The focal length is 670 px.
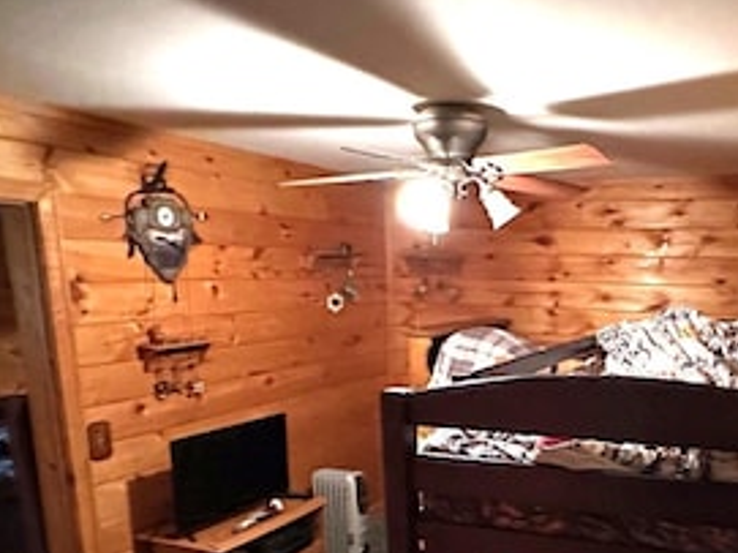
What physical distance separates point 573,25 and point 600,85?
512 millimetres

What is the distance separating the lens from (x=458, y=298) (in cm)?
472

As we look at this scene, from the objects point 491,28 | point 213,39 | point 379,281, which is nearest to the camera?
point 491,28

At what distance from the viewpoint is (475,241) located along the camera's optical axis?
4.67 meters

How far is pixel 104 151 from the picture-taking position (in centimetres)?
326

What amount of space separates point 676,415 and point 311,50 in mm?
1418

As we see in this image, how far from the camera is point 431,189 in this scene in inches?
107

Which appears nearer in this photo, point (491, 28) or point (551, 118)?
point (491, 28)

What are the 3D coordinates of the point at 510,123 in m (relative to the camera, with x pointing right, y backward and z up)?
(0.57, -2.68, 0.56)

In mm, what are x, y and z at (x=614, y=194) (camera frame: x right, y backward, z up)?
(1554, -4126, 504)

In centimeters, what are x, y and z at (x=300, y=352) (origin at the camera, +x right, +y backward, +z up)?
(-36, -420, -49)

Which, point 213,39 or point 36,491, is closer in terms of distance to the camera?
point 213,39

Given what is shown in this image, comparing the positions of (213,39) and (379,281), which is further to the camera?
(379,281)

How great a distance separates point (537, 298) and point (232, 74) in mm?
2641

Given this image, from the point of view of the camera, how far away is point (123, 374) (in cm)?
323

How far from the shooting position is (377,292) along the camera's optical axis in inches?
193

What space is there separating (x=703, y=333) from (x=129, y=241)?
2497 mm

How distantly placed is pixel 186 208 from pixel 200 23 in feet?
5.62

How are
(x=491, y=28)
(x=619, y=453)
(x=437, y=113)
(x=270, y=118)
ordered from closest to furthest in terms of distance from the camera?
(x=619, y=453) → (x=491, y=28) → (x=437, y=113) → (x=270, y=118)

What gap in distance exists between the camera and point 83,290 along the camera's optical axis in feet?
10.2

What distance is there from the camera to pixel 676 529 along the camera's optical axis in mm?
1160

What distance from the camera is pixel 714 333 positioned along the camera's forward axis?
2.57 metres

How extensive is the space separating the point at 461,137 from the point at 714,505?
1.70 m
